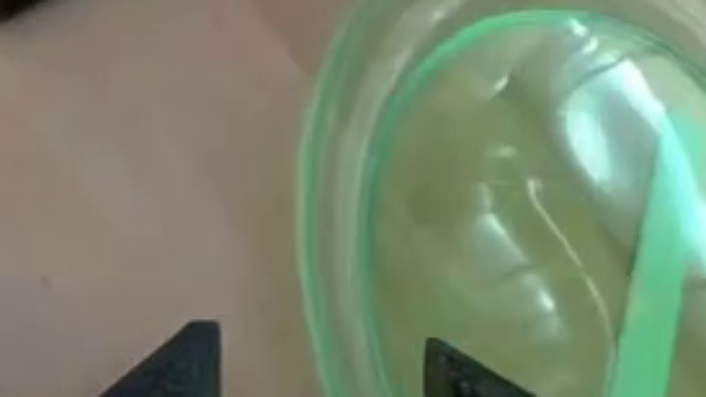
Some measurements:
Q: Is pixel 52,300 more remote from the camera than pixel 349,88?
A: No
Q: Is pixel 374,338 more remote from the camera than pixel 704,369?
A: No
Q: In this picture, how far from the camera is pixel 385,212?
A: 5.9 inches
Q: How far is pixel 395,37 from where the picture was taken?
A: 6.4 inches
Q: How distant is pixel 704,369 from pixel 300,184?
A: 3.6 inches
Q: From where this photo was taken, how far away is pixel 300,184?
A: 5.6 inches
Q: Pixel 52,300 and pixel 395,37: distance?
A: 3.3 inches
